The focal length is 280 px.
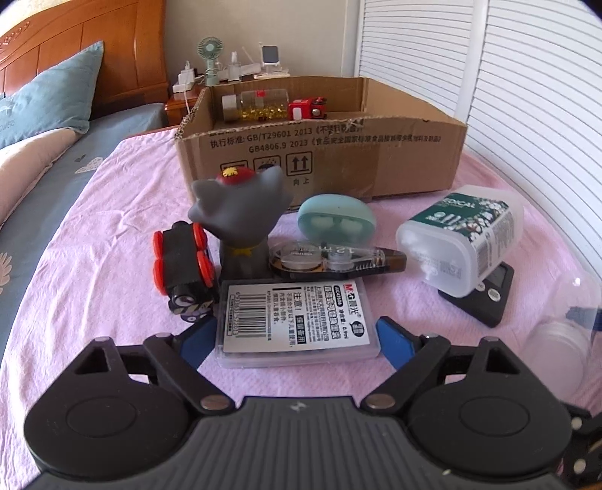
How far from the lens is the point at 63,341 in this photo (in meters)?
0.14

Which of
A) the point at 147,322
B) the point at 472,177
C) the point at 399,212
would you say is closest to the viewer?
the point at 147,322

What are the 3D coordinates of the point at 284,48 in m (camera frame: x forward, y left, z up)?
(1.004, 0.057, 0.906)

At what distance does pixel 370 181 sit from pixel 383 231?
4.4cm

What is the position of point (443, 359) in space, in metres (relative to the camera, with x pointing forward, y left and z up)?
(0.077, -0.047, -0.034)

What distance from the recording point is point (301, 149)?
0.631 feet

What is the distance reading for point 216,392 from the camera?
0.208 ft

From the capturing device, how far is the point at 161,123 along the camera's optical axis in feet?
2.51

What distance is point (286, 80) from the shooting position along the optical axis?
13.98 inches

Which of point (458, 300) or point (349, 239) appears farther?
point (349, 239)

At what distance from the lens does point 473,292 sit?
16.0 cm

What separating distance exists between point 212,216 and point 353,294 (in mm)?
91

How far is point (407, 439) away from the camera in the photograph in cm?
4.6

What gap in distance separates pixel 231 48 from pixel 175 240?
3.951ft

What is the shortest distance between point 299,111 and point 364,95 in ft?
0.42

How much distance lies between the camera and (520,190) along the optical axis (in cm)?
42.7

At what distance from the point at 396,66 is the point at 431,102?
0.824ft

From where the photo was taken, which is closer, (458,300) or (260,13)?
(458,300)

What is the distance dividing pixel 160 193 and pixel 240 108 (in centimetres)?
17.3

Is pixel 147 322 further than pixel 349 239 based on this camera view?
No

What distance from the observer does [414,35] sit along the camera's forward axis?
635mm

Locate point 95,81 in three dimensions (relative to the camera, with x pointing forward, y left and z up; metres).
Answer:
(0.670, 0.729, 0.618)

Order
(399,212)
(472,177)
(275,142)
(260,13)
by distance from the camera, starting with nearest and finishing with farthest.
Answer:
(275,142)
(399,212)
(472,177)
(260,13)
